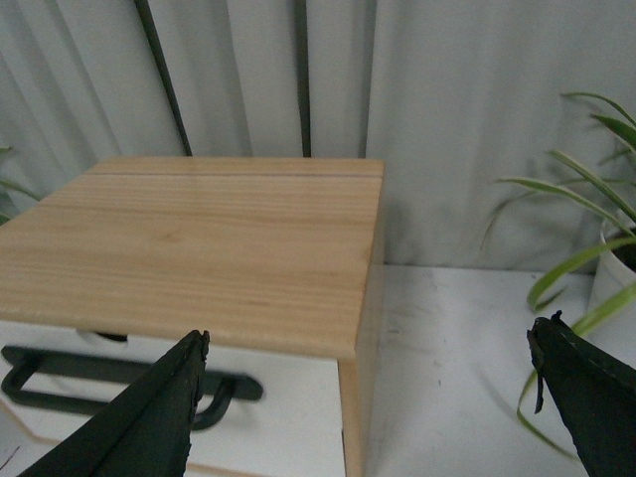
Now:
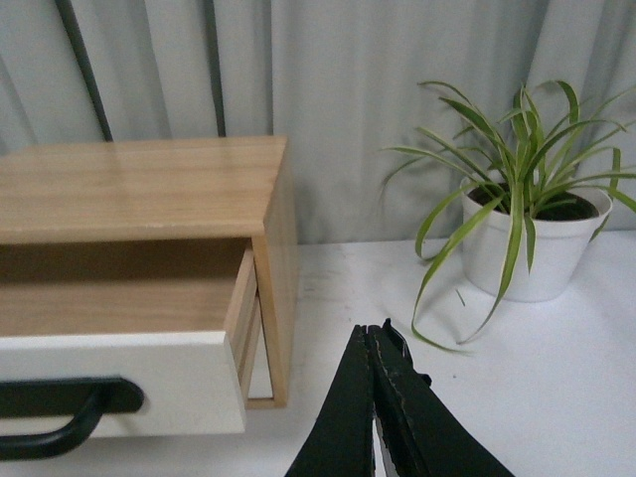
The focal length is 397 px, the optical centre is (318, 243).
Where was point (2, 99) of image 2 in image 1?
[85, 105]
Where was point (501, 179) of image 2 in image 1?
out of view
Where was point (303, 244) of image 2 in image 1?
[389, 265]
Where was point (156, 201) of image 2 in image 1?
[226, 281]
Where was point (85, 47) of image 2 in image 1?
[163, 51]
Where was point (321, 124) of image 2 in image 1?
[425, 141]
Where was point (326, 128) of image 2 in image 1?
[431, 146]
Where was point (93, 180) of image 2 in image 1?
[163, 228]
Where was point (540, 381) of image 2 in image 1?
out of view
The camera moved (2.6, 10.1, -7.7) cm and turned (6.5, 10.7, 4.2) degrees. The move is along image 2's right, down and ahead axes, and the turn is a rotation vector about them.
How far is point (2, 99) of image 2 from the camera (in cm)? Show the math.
Match in image 1: (85, 105)
Lens distortion: small
With the camera's turn undone = (85, 105) rotated by (-6.5, -10.7, -4.2) degrees = (-28, 160)
Shift in y = 160 − 99 = 61 px
Pixels from centre = 160 − 243 = -83 px
Depth = (focal length × move down − pixels from centre × move ahead) ÷ shift = (397 × 10.1 − (-83) × (-7.7)) ÷ 61 = (4009.7 − 639.1) ÷ 61 = 3370.6 ÷ 61 = 55.3 cm
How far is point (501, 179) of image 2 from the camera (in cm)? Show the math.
Match in image 1: out of view, so can't triangulate
Depth ≈ 57.3 cm
